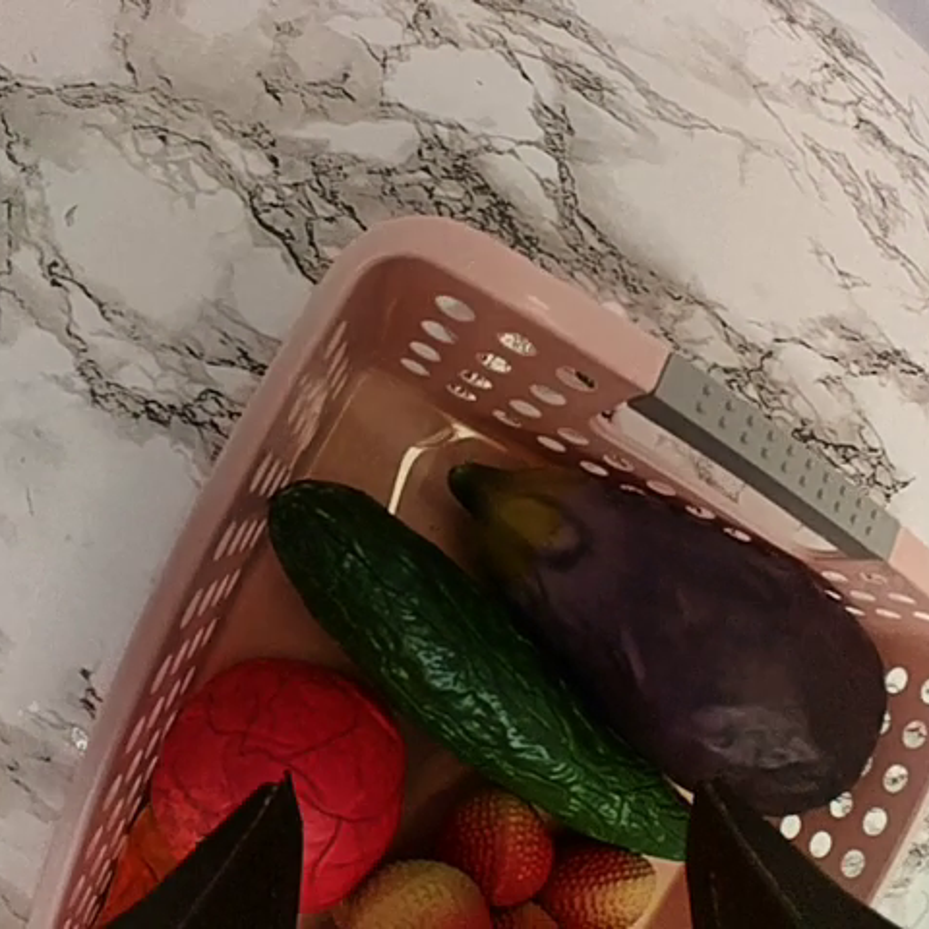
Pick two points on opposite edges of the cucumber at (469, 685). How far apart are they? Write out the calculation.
Real span ≈ 3.6 cm
Opposite edges: (426, 730), (521, 634)
Span in pixels = √((521 − 426)² + (730 − 634)²) = 135 px
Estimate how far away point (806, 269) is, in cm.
24.1
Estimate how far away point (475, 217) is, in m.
0.206
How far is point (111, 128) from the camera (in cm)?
17.5
